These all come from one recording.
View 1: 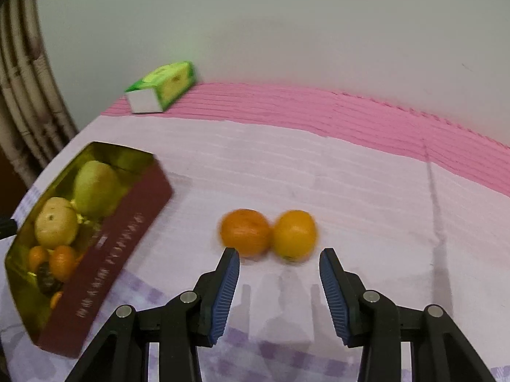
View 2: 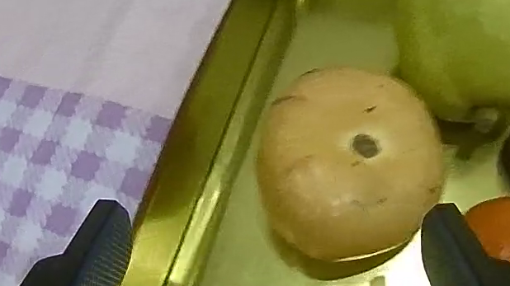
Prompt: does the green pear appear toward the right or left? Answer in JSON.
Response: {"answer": "right"}

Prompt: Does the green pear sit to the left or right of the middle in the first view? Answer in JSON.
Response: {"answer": "left"}

